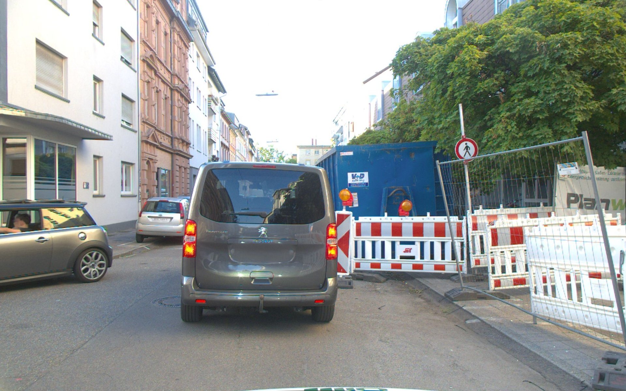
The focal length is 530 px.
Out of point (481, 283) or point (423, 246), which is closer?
point (481, 283)

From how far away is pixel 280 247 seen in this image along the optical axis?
5860 millimetres

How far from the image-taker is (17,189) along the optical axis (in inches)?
570

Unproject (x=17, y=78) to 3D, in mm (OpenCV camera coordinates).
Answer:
(-7850, -2825, 13723)

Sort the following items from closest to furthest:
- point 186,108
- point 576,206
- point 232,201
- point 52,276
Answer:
point 232,201 → point 52,276 → point 576,206 → point 186,108

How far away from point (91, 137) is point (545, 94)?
14.6m

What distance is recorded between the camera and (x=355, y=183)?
11.4 m

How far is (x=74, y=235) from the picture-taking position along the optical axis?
8.95 meters

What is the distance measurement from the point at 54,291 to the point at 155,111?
69.2 ft

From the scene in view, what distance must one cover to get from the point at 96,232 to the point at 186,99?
2794 centimetres

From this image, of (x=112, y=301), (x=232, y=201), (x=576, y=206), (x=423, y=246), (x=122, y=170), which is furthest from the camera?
(x=122, y=170)

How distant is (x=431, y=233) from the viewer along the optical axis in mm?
9664

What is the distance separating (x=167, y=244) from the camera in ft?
58.3

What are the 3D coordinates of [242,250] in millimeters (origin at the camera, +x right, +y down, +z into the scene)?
(-821, 600, 5695)

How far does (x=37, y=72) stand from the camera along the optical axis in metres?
15.2

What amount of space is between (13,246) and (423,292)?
21.5 feet

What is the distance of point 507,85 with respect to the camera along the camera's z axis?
10.6 meters

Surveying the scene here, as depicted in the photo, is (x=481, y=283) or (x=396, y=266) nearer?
(x=481, y=283)

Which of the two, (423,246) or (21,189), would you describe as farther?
(21,189)

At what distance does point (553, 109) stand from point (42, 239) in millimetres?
8564

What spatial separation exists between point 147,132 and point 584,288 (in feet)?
78.6

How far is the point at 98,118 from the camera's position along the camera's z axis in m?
19.8

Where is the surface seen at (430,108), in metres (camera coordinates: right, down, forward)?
(2.79, -1.99, 13.05)
